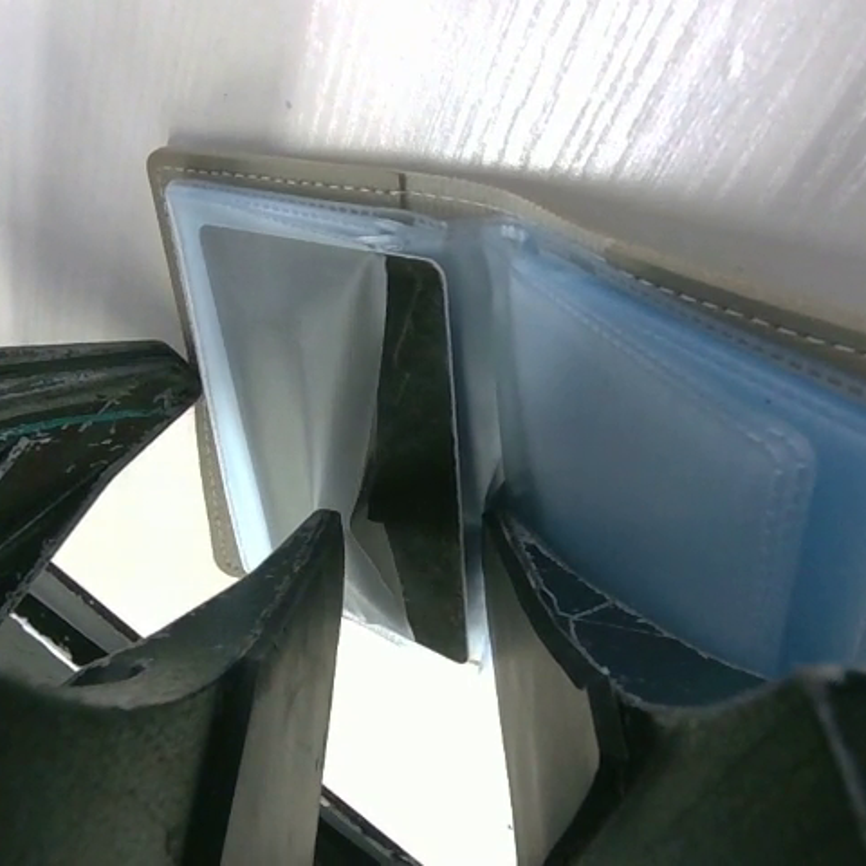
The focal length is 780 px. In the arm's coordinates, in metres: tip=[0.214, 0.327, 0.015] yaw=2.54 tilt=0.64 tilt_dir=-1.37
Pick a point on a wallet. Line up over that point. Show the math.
Wallet: at (830, 491)
Spot straight below the gripper: (411, 523)
Gap right in the picture ≈ 0.067 m
Gap up in the picture ≈ 0.030 m
Picture right, in the arm's axes = (cos(yaw), sin(yaw)) = (cos(2.54), sin(2.54)) = (-0.824, 0.566)
Picture up, in the arm's axes = (-sin(yaw), cos(yaw)) = (-0.566, -0.824)
Move = gap right * picture right + gap up * picture up = 0.067 * (-0.824, 0.566) + 0.030 * (-0.566, -0.824) = (-0.072, 0.013) m
New position = tip + move = (0.214, 0.327) + (-0.072, 0.013) = (0.142, 0.340) m
Distance to move = sqrt((-0.072)^2 + 0.013^2) = 0.073 m
Lined up before moving (within 0.02 m)? 0.073 >= 0.02, so no
